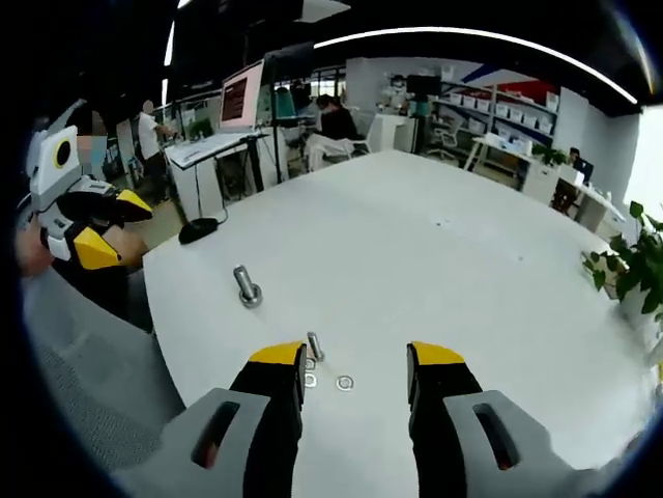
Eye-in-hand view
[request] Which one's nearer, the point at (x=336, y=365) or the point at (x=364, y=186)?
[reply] the point at (x=336, y=365)
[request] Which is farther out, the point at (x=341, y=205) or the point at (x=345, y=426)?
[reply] the point at (x=341, y=205)
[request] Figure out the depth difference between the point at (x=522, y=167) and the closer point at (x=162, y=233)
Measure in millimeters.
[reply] about 1470 millimetres
